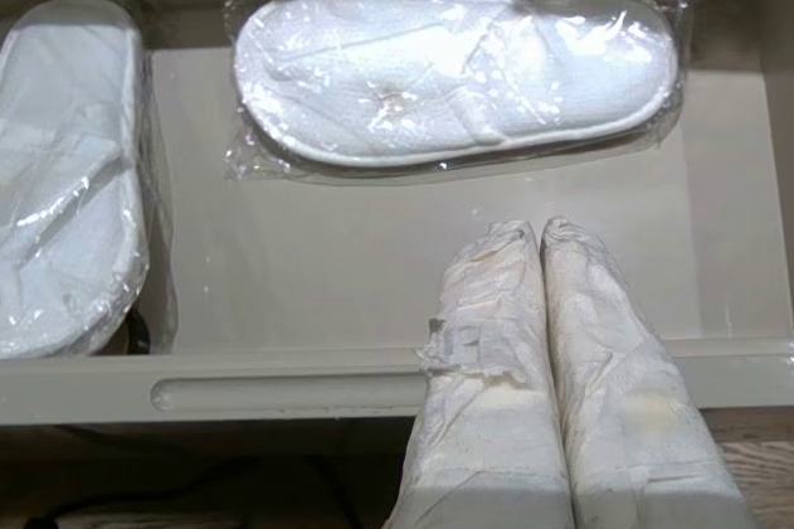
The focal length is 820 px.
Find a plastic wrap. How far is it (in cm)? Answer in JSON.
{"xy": [422, 69], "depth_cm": 50.8}
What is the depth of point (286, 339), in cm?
50.9
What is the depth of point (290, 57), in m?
0.514
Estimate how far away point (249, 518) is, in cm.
86.1
